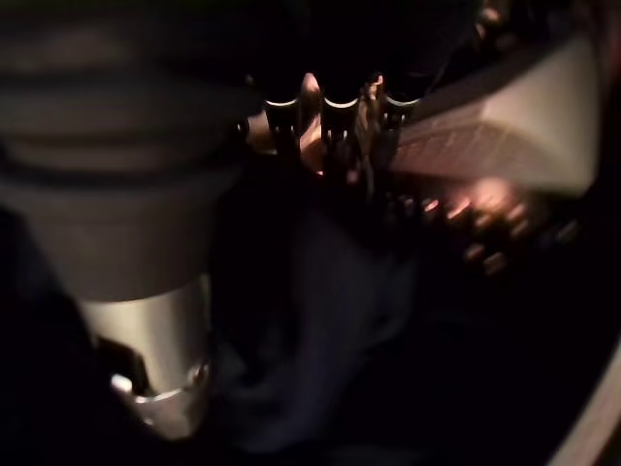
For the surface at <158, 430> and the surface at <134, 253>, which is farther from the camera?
The surface at <158, 430>.
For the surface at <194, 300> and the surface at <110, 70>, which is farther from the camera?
The surface at <194, 300>.
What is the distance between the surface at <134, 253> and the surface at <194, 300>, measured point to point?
Approximately 2.2 centimetres.
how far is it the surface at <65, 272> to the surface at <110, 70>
Approximately 4.5 centimetres.
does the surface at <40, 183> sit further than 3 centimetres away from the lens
Yes.
